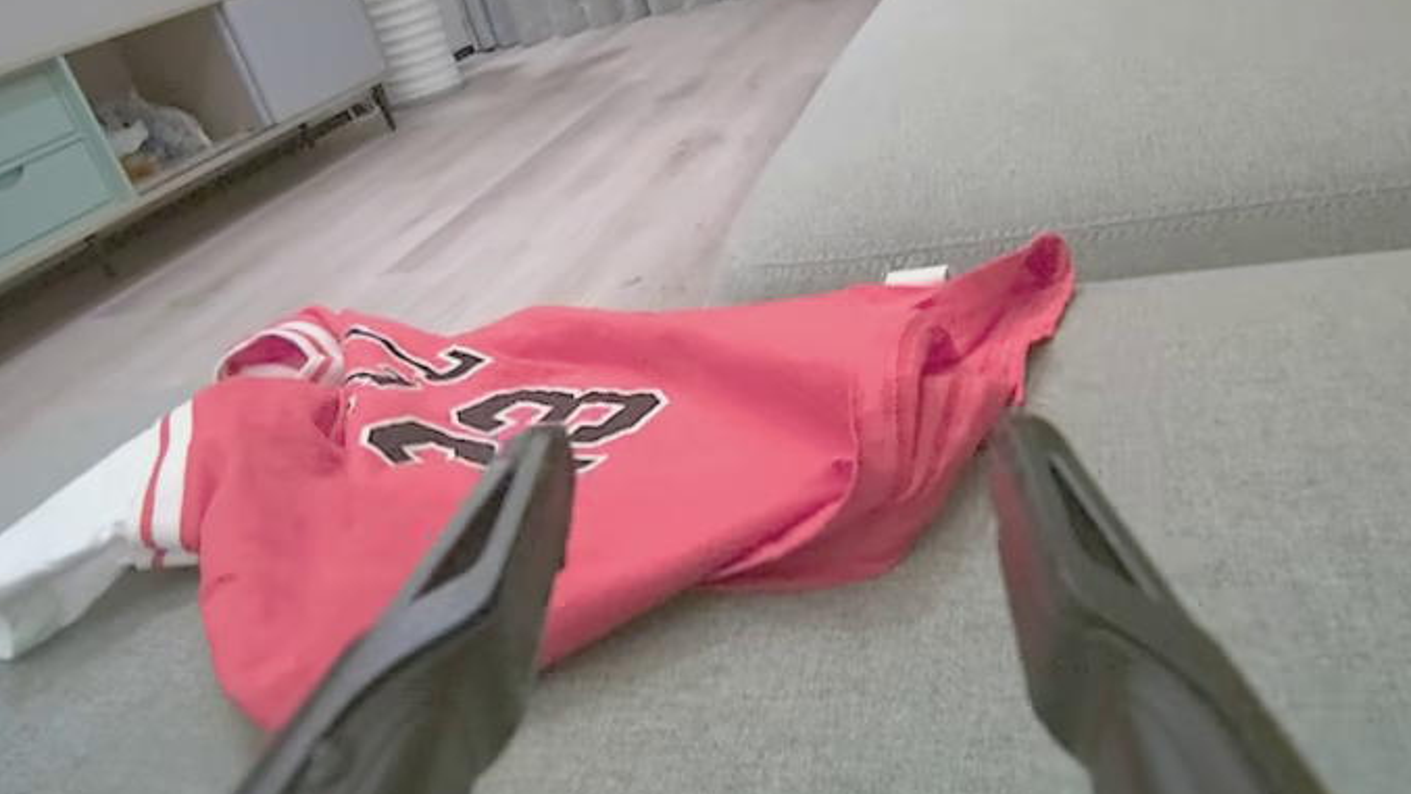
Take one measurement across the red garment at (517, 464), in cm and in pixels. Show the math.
Physical size: about 28.1 cm
Endpoints: (158, 547), (1027, 348)
Size in the image = sqrt((1027 - 158)^2 + (547 - 348)^2) = 891 px
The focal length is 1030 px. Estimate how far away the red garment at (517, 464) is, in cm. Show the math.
Depth = focal length * physical size / size in the image = 1030 * 28.1 / 891 = 32.5 cm
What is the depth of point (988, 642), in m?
0.222
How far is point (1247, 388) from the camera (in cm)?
28.4
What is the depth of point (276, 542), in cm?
30.1
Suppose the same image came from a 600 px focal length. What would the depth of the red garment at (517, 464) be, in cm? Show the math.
Depth = focal length * physical size / size in the image = 600 * 28.1 / 891 = 18.9 cm
